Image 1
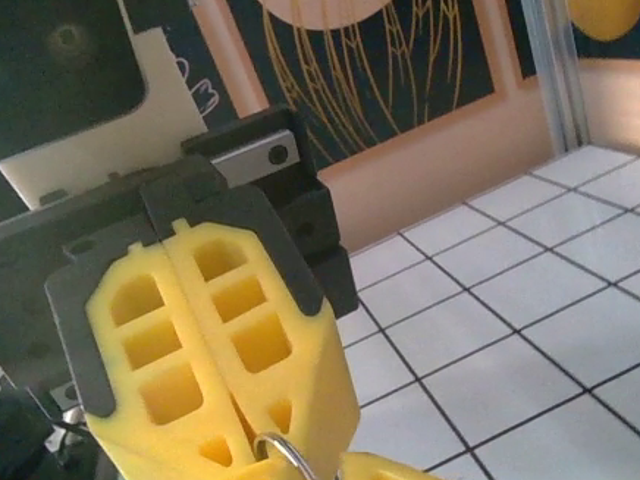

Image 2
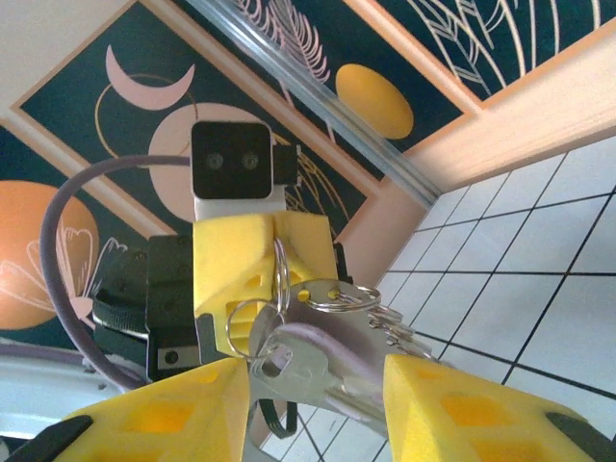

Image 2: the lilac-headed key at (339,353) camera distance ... 10.8cm
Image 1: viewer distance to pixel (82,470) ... 55.3cm
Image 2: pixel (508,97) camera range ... 51.6cm
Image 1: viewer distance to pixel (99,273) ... 12.7cm
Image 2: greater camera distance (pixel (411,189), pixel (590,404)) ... Pixel (411,189)
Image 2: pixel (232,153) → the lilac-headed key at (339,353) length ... 12.8cm
